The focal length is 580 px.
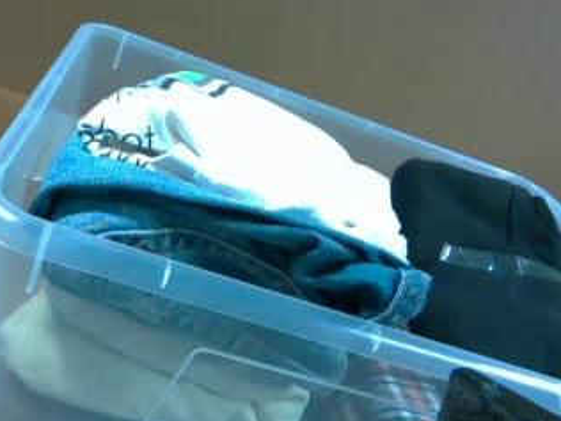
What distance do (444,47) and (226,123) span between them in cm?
38.5

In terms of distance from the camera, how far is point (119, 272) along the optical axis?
0.605ft

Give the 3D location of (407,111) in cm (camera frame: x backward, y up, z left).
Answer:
(-65.8, 10.8, -13.3)

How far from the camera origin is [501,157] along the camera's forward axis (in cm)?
71.9

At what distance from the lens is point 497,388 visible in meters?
0.092

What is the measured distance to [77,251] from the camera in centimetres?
18.1

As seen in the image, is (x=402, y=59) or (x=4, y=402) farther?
(x=402, y=59)

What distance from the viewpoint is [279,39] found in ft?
1.909

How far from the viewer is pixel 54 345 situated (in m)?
0.214

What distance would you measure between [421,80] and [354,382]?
464 millimetres

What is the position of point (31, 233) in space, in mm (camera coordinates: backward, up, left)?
(-176, -8, 81)

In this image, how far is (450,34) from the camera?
616mm

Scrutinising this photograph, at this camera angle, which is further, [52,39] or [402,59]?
[402,59]

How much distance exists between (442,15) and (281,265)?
458 millimetres

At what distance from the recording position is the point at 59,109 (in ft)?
0.959

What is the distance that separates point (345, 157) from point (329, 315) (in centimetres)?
17.1

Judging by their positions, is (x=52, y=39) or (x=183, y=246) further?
(x=52, y=39)

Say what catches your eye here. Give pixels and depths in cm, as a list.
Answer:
- cream cloth (114, 379): 22.9 cm
